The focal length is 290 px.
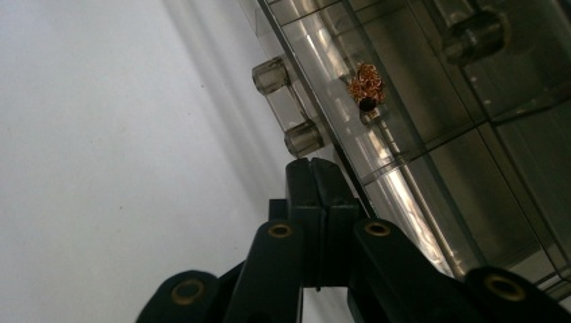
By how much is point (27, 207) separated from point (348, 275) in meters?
0.159

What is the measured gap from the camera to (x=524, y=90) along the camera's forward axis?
0.241 feet

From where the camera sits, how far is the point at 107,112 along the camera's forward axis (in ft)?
0.498

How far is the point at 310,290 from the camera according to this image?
0.480 feet

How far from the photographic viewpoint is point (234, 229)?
150mm

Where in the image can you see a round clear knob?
(303, 139)

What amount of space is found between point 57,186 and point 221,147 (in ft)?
0.276

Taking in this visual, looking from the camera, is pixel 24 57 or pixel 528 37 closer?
pixel 528 37

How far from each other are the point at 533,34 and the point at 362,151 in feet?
0.305

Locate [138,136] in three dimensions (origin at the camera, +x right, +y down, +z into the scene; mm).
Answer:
(-76, -13, 151)

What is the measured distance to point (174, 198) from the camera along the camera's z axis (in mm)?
149

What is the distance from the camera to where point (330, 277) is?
7.9 cm

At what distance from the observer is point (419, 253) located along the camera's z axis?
0.062 m

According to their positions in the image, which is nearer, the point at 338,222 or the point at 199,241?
the point at 338,222

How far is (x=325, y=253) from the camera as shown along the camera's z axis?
3.08 inches

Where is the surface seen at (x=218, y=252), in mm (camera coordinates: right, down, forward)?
(-33, 46, 148)

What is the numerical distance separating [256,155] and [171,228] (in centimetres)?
5.7
